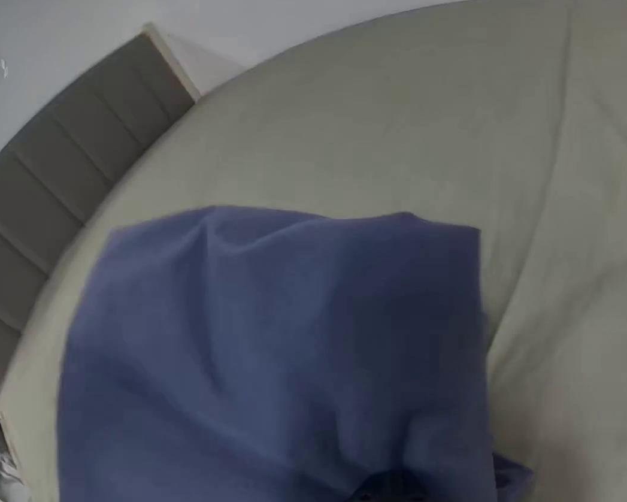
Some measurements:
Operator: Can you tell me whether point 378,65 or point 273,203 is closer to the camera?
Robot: point 273,203
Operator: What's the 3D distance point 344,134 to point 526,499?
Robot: about 26.8 cm
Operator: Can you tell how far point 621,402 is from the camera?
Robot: about 6.9 cm
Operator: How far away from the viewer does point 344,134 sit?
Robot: about 27.2 cm
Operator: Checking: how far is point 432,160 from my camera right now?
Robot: about 19.5 cm
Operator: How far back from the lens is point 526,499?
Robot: about 6.7 cm
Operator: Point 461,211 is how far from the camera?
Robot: about 15.7 cm
